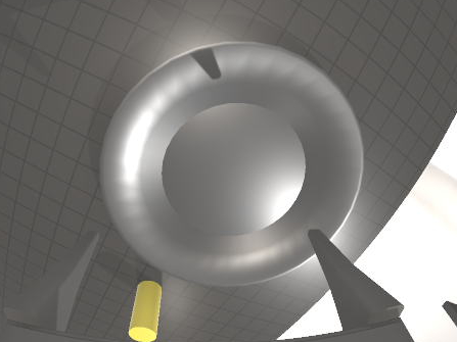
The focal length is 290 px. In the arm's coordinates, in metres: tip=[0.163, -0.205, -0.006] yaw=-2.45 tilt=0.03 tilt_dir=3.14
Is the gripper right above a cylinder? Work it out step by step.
Cylinder: at (145, 311)
Where the gripper would land: (200, 164)
Offset right in the image ≈ -0.045 m
Offset up in the image ≈ -0.114 m
Image right, in the arm's axes = (cos(yaw), sin(yaw)) = (cos(-2.45), sin(-2.45)) = (-0.770, -0.638)
Image up, in the arm's axes = (-sin(yaw), cos(yaw)) = (0.638, -0.770)
Move = offset right · image right + offset up · image up = -0.045 · (-0.770, -0.638) + (-0.114) · (0.638, -0.770) = (-0.038, 0.116) m
Target = tip + move = (0.163, -0.205) + (-0.038, 0.116) = (0.125, -0.089) m
Distance to move = √((-0.038)² + 0.116²) = 0.122 m
Lined up (within 0.02 m)? 0.122 ≥ 0.02, so no
